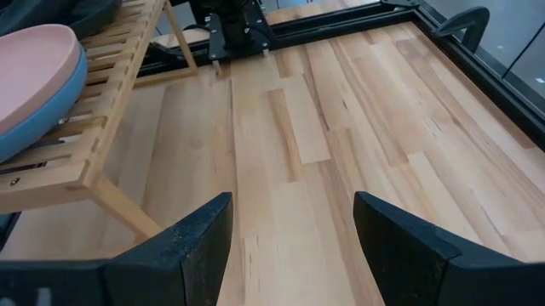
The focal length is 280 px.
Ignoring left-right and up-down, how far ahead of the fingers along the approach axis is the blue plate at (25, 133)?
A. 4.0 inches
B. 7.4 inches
A. 4.0 inches
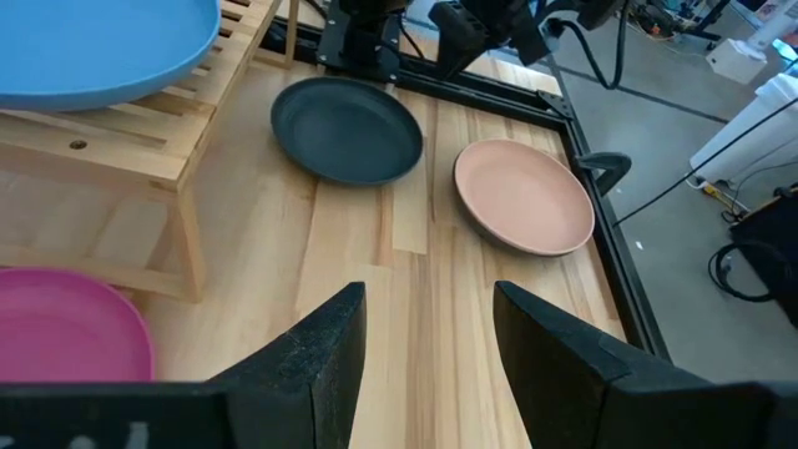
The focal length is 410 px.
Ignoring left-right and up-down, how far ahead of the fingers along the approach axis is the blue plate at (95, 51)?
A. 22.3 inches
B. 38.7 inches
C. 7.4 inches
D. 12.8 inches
C. 7.4 inches
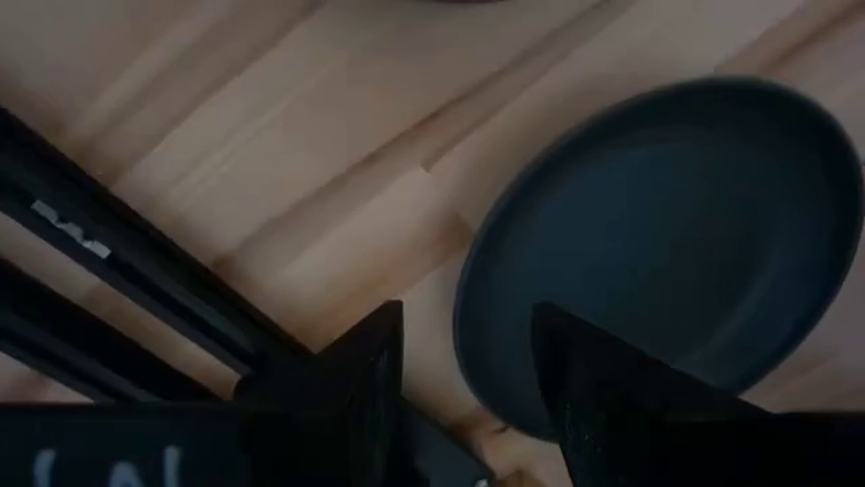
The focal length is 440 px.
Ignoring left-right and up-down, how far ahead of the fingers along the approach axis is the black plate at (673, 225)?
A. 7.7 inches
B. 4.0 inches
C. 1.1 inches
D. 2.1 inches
B. 4.0 inches
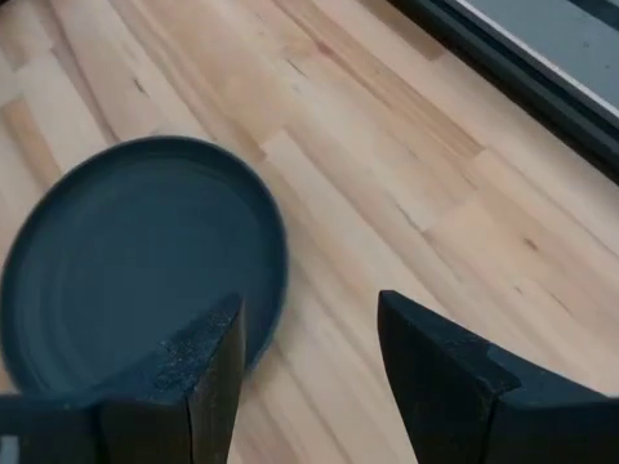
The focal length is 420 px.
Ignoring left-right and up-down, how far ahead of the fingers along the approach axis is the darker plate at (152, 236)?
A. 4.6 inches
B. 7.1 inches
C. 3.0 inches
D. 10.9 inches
B. 7.1 inches
